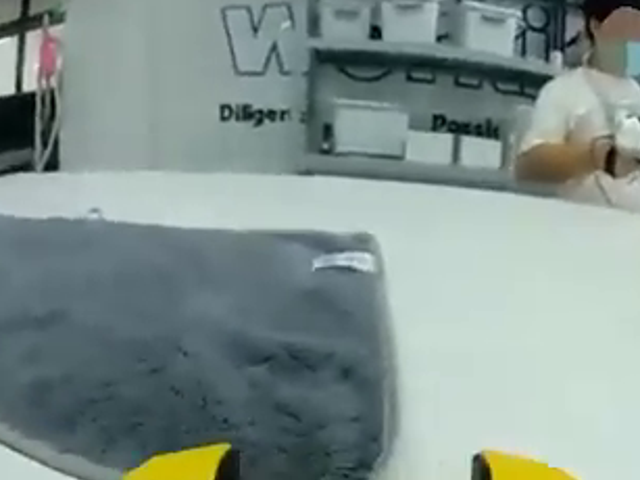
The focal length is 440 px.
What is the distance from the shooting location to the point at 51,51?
7.463 ft

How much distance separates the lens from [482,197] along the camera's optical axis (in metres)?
0.867

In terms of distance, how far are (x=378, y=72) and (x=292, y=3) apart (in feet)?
2.253

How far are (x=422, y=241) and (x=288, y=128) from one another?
2262 mm

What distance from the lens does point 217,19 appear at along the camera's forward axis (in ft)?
8.141

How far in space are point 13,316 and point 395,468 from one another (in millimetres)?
247

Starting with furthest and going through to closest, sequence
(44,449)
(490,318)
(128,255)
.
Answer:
(128,255), (490,318), (44,449)

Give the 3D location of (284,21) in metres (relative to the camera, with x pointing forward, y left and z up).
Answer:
(2.465, 0.226, 1.330)

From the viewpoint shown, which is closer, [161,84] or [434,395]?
[434,395]

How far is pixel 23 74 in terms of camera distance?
3205 millimetres

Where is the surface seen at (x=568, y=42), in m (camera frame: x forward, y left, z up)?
(2.285, -1.553, 1.269)

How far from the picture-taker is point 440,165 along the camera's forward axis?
2146 millimetres

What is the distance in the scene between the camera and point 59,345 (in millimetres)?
212

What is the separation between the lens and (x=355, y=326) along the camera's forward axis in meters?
0.253

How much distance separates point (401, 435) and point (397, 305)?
148 millimetres

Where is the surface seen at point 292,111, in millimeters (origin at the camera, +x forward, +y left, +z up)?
(2601, 167, 776)

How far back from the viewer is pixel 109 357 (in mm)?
206

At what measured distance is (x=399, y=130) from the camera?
2.201 meters

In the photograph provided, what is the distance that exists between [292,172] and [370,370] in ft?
8.339

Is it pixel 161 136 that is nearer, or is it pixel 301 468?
pixel 301 468

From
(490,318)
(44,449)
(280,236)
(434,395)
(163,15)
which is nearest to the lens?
(44,449)

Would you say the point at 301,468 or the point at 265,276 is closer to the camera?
the point at 301,468

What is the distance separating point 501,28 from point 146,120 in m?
2.167
